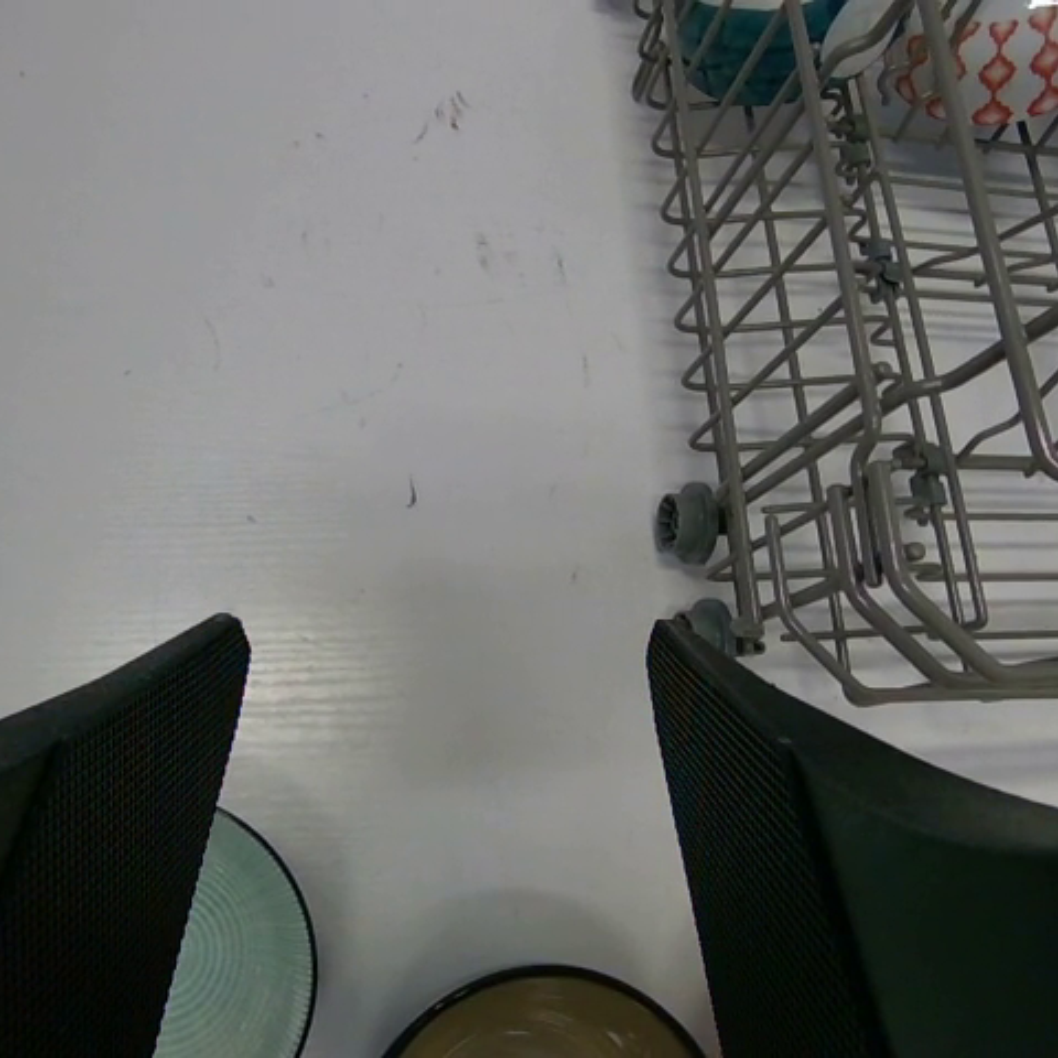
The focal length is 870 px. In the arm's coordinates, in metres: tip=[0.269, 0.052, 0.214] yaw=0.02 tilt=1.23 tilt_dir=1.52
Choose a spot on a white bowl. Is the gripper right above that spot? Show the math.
White bowl: pixel (1021, 71)
Going straight down, the gripper lands at: (372, 753)
Offset right in the picture ≈ 0.281 m
Offset up in the picture ≈ 0.308 m
Picture right, in the arm's axes = (cos(yaw), sin(yaw)) = (cos(0.02), sin(0.02)) = (1.000, 0.020)
Picture up, in the arm's axes = (-sin(yaw), cos(yaw)) = (-0.020, 1.000)
Move = offset right · picture right + offset up · picture up = 0.281 · (1.000, 0.020) + 0.308 · (-0.020, 1.000) = (0.275, 0.314) m
Goal = tip + move = (0.269, 0.052) + (0.275, 0.314) = (0.544, 0.366) m
Distance to move = √(0.275² + 0.314²) = 0.417 m
Lined up (within 0.02 m)? 0.417 ≥ 0.02, so no
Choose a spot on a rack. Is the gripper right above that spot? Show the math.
Rack: pixel (968, 446)
Going straight down, the gripper lands at: (372, 753)
Offset right in the picture ≈ 0.264 m
Offset up in the picture ≈ 0.141 m
Picture right, in the arm's axes = (cos(yaw), sin(yaw)) = (cos(0.02), sin(0.02)) = (1.000, 0.020)
Picture up, in the arm's axes = (-sin(yaw), cos(yaw)) = (-0.020, 1.000)
Move = offset right · picture right + offset up · picture up = 0.264 · (1.000, 0.020) + 0.141 · (-0.020, 1.000) = (0.261, 0.146) m
Goal = tip + move = (0.269, 0.052) + (0.261, 0.146) = (0.530, 0.198) m
Distance to move = √(0.261² + 0.146²) = 0.299 m
Lined up (within 0.02 m)? 0.299 ≥ 0.02, so no
